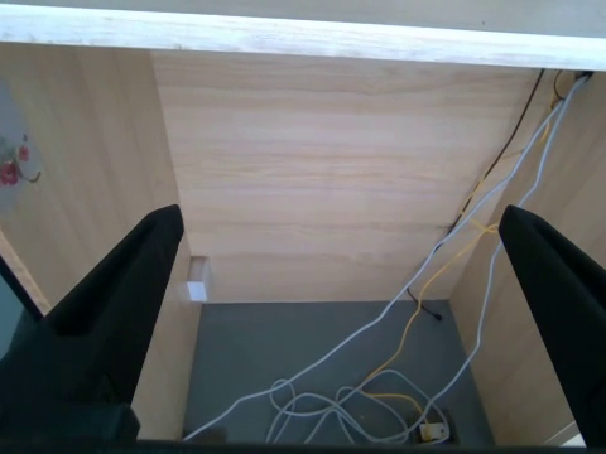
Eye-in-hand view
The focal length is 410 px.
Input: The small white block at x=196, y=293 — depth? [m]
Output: 1.081 m.
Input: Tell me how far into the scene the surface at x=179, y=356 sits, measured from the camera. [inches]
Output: 38.6 in.
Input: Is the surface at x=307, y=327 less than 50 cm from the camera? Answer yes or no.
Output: No.
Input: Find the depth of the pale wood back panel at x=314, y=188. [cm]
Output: 95.9 cm.
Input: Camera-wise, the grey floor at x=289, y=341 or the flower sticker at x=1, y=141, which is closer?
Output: The flower sticker.
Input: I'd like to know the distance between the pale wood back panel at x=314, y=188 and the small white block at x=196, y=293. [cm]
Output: 41.9 cm.
